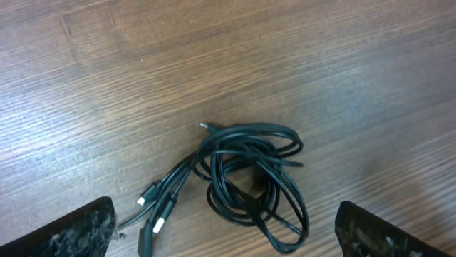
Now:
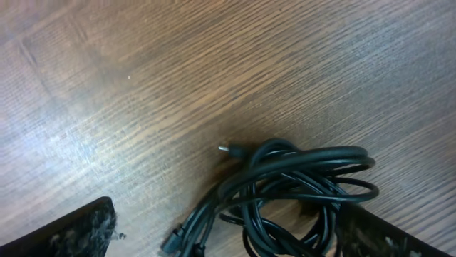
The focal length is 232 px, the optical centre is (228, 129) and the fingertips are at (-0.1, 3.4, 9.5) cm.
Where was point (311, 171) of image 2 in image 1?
[262, 148]
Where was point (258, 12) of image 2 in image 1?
[245, 36]
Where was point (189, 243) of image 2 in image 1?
[164, 193]
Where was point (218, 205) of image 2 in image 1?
[194, 158]
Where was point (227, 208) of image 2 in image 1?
[201, 160]
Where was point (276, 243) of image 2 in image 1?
[232, 198]
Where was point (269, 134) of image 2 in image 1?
[239, 123]
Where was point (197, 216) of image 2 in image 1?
[175, 172]
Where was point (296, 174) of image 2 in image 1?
[251, 147]
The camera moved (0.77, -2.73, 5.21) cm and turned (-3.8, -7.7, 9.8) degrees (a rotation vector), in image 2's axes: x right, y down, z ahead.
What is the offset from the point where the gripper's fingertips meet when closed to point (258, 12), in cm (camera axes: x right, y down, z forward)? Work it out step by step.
In image 1: (245, 36)
Lens distortion: small
With the camera's turn undone = (245, 36) rotated by (3.8, 7.7, -9.8) degrees = (259, 12)
Shift in x = 259 − 258 = 1 px, too small to triangulate
Estimated depth ≈ 15.2 cm
Right of the camera = (x − centre x) × depth ÷ focal length = (258 − 228) × 15.2 ÷ 232 = 2.0 cm
Down from the camera = (y − centre y) × depth ÷ focal length = (12 − 129) × 15.2 ÷ 232 = -7.7 cm
Offset = (right, down, depth) − fingertips = (2.0, -7.7, 15.2) − (-0.1, 3.4, 9.5) = (2.1, -11.1, 5.7) cm
Between the fingers? no
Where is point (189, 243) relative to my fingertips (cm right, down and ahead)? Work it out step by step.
In image 1: (164, 193)
Lens distortion: small
With the camera's turn undone = (164, 193) rotated by (3.8, 7.7, -9.8) degrees = (207, 182)
Shift in y = 182 − 243 = -61 px
Pixels from centre = 182 − 129 = 53 px
Depth = (focal length × move down − pixels from centre × move ahead) ÷ shift = (232 × (-2.73) − 53 × 5.21) ÷ (-61) = (-633.36 − 276.13) ÷ (-61) = -909.49 ÷ (-61) = 14.9 cm
Right of the camera = (x − centre x) × depth ÷ focal length = (189 − 228) × 14.9 ÷ 232 = -2.5 cm
Down from the camera = (y − centre y) × depth ÷ focal length = (243 − 129) × 14.9 ÷ 232 = 7.3 cm
Offset = (right, down, depth) − fingertips = (-2.5, 7.3, 14.9) − (-0.1, 3.4, 9.5) = (-2.4, 3.9, 5.4) cm
Between the fingers? no
